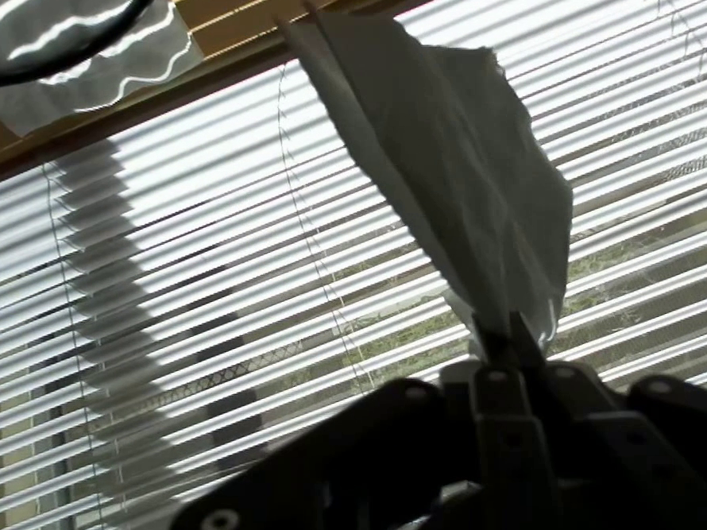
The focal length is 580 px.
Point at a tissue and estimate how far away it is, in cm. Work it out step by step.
Pixel: (469, 163)
Edge pixels: (370, 16), (555, 331)
Apparent span = √((555 − 370)² + (331 − 16)²) = 365 px
True span ≈ 9.9 cm
Depth = focal length × true span / apparent span = 580 × 9.9 / 365 = 15.7 cm
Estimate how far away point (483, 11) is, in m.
0.49
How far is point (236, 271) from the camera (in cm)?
47.2
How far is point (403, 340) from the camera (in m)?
0.44
